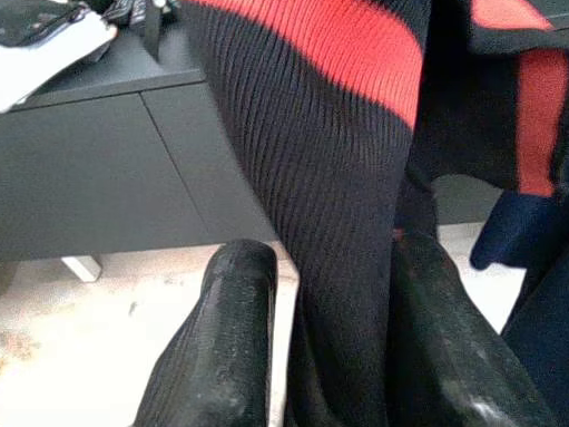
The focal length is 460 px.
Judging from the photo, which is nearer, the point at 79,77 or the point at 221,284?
the point at 221,284

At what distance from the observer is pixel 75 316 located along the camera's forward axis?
102.9 centimetres

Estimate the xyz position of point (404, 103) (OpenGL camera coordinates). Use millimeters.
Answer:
(20, 18, -73)

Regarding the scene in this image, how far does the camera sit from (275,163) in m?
0.07

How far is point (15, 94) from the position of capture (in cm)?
56.4

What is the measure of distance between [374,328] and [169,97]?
54.2cm

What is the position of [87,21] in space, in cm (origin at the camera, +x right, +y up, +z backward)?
(-26.5, 25.7, -61.7)

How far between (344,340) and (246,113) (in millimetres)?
37

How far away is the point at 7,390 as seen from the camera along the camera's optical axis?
0.93 meters

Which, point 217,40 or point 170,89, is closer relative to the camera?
point 217,40

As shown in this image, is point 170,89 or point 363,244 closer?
point 363,244

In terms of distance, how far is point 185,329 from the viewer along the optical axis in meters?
0.07

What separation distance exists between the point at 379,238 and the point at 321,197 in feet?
0.04

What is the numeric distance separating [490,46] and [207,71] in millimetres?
50

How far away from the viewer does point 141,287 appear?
1052mm

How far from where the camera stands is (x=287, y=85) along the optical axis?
66 millimetres

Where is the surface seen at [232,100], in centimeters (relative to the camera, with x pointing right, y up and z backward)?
(-0.8, 1.7, -6.7)

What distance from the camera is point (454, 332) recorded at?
62 millimetres

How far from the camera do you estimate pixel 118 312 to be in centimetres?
101.5

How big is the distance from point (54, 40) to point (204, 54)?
0.64m

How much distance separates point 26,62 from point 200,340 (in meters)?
0.64
